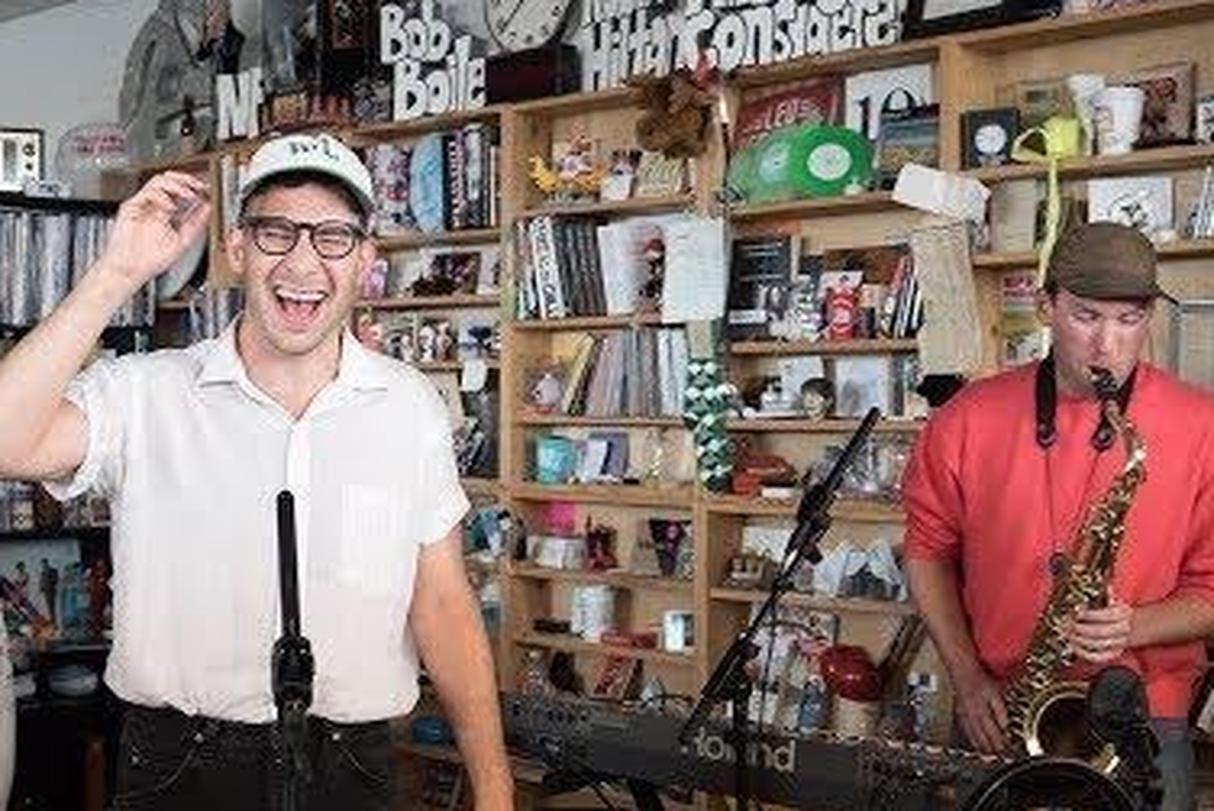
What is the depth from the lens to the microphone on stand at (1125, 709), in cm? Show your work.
Edge pixels: (1108, 666), (1126, 751)
Physical size across the view ~ 12.7 cm
Apparent size = sqrt((1126 - 1108)**2 + (751 - 666)**2) = 87 px
Focal length ~ 1920 px
Depth = focal length * physical size / apparent size = 1920 * 12.7 / 87 = 280.3 cm
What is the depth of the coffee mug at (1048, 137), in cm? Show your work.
Edge pixels: (1014, 143), (1085, 142)
Physical size across the view ~ 17.3 cm
Apparent size = sqrt((1085 - 1014)**2 + (143 - 142)**2) = 71 px
Depth = focal length * physical size / apparent size = 1920 * 17.3 / 71 = 467.8 cm
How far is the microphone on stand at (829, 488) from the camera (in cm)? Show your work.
Edge pixels: (873, 407), (803, 557)
Physical size across the view ~ 33.0 cm
Apparent size = sqrt((873 - 803)**2 + (557 - 407)**2) = 166 px
Depth = focal length * physical size / apparent size = 1920 * 33.0 / 166 = 381.7 cm
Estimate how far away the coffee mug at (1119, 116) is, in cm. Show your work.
Edge pixels: (1119, 84), (1119, 155)
Physical size across the view ~ 16.9 cm
Apparent size = 155 - 84 = 71 px
Depth = focal length * physical size / apparent size = 1920 * 16.9 / 71 = 457.0 cm
